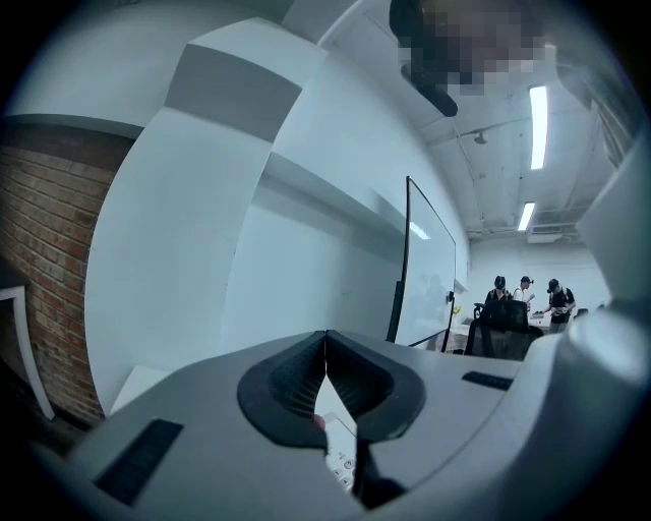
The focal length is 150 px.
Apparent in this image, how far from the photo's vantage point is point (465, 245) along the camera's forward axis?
2763mm

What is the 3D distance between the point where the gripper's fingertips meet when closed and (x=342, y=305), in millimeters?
722

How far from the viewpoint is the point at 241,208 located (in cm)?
37.3

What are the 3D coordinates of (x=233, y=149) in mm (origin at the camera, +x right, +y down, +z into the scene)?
(-262, -310, 349)

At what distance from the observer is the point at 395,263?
1.095 metres

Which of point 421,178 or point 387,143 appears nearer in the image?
point 387,143

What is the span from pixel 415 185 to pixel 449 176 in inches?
84.57

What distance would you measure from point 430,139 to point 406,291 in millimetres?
2188

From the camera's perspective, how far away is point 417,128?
4.677 ft

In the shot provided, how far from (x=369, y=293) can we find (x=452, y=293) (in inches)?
36.45

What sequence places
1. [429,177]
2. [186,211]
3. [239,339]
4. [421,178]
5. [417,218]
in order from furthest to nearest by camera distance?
[429,177] → [421,178] → [417,218] → [239,339] → [186,211]

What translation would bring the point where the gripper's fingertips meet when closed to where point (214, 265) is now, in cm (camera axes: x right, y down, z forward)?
(-28.2, -3.3, 22.3)

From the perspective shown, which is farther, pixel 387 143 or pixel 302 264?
pixel 387 143

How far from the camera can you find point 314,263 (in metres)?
0.702

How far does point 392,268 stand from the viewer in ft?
3.514

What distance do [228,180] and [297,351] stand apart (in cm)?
44.8

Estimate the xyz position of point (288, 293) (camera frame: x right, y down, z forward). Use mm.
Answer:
(-153, 155, 627)

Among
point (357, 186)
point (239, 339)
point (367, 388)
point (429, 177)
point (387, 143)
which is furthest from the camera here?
point (429, 177)

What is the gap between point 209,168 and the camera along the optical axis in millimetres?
318

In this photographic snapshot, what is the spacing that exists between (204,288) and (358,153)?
0.879 metres

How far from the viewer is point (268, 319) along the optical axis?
574 millimetres

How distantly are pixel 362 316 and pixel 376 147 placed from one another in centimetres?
107.7

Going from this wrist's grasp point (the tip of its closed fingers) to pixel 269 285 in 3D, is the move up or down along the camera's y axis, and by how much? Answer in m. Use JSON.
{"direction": "down", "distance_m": 0.060}

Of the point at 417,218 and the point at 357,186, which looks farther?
the point at 417,218

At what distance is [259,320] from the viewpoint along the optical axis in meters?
0.555

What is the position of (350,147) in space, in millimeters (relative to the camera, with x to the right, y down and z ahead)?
(131, -559, 678)

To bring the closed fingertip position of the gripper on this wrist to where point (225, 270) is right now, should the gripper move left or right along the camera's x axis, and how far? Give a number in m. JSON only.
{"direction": "left", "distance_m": 0.259}
